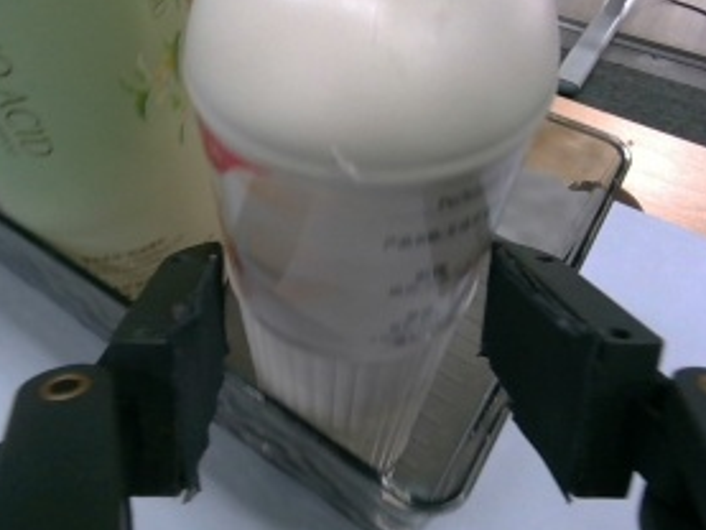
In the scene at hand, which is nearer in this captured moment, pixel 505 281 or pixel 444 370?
pixel 505 281

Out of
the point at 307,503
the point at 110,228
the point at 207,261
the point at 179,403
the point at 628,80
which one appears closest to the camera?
the point at 179,403

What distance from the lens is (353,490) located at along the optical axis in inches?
6.33

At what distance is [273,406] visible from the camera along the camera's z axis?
0.148 meters

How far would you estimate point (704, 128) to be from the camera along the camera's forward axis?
49.92 inches

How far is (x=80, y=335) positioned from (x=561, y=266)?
0.212 metres

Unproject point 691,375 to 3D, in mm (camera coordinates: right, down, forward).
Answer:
(42, 14, 73)

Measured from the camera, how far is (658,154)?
34.4 centimetres

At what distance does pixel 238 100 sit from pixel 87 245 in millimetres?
117

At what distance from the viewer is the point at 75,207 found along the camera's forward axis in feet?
0.529

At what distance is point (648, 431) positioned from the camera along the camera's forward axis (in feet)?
0.250

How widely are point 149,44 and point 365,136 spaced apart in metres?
0.089

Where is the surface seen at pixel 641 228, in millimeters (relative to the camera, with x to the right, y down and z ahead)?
(142, -18, 285)

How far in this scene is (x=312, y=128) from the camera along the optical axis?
0.081 meters

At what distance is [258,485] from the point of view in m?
0.207

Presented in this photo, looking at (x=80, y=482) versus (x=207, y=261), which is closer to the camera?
(x=80, y=482)

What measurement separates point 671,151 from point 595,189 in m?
0.157
